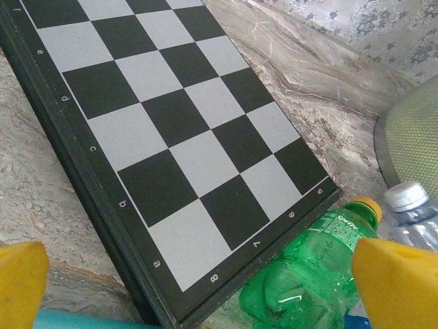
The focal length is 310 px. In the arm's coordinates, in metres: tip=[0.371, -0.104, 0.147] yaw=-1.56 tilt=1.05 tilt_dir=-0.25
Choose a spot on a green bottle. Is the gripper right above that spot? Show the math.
Green bottle: pixel (307, 274)
Spot straight below the gripper: (116, 293)
Offset right in the picture ≈ 0.104 m
Offset up in the picture ≈ 0.010 m
Picture right, in the arm's axes = (cos(yaw), sin(yaw)) = (cos(-1.56), sin(-1.56)) = (0.011, -1.000)
Picture up, in the arm's axes = (-sin(yaw), cos(yaw)) = (1.000, 0.011)
Move = offset right × picture right + offset up × picture up = 0.104 × (0.011, -1.000) + 0.010 × (1.000, 0.011) = (0.011, -0.104) m
Target = tip + move = (0.371, -0.104) + (0.011, -0.104) = (0.382, -0.208) m
Length of the move = √(0.011² + (-0.104)²) = 0.105 m
Lined up (within 0.02 m)? 0.105 ≥ 0.02, so no
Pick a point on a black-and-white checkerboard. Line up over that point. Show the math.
Black-and-white checkerboard: pixel (152, 104)
Spot straight below the gripper: (116, 293)
Offset right in the picture ≈ 0.001 m
Offset up in the picture ≈ 0.120 m
Picture right, in the arm's axes = (cos(yaw), sin(yaw)) = (cos(-1.56), sin(-1.56)) = (0.011, -1.000)
Picture up, in the arm's axes = (-sin(yaw), cos(yaw)) = (1.000, 0.011)
Move = offset right × picture right + offset up × picture up = 0.001 × (0.011, -1.000) + 0.120 × (1.000, 0.011) = (0.120, 0.000) m
Target = tip + move = (0.371, -0.104) + (0.120, 0.000) = (0.491, -0.104) m
Length of the move = √(0.120² + 0.000²) = 0.120 m
Lined up before moving (within 0.02 m)? 0.120 ≥ 0.02, so no
